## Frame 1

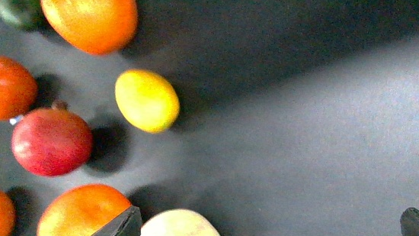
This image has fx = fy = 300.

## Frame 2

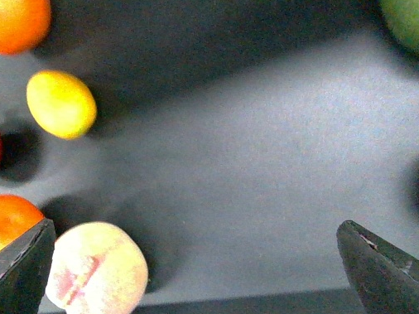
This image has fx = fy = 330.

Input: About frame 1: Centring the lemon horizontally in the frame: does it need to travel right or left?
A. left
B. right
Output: B
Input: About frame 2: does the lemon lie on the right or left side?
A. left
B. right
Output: A
